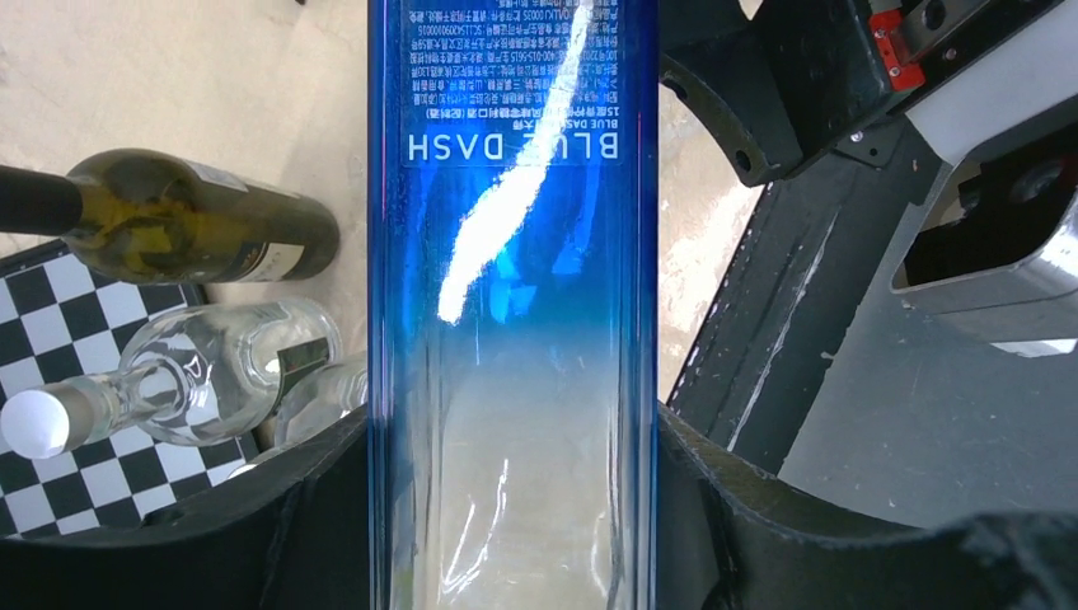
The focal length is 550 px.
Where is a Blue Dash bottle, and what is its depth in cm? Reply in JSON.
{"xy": [514, 219], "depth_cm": 11.6}
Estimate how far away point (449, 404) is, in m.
0.11
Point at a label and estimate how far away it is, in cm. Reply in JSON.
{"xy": [510, 83], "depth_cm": 11.8}
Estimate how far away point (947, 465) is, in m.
0.47
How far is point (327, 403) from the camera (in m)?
0.32
